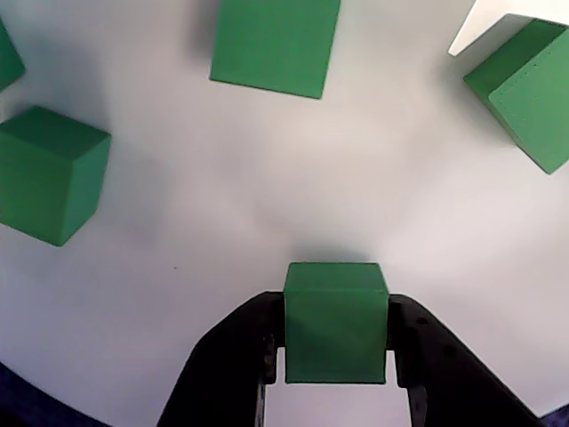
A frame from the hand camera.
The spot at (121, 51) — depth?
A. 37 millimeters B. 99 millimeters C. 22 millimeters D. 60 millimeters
B
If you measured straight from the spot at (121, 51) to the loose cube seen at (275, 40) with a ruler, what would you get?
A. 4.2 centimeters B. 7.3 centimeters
A
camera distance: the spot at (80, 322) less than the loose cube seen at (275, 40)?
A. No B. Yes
A
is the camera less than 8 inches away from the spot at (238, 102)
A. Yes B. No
A
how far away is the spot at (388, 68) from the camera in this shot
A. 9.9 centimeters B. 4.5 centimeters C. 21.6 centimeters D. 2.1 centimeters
A
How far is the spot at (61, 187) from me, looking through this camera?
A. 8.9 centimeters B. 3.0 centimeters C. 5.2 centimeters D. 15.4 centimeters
A
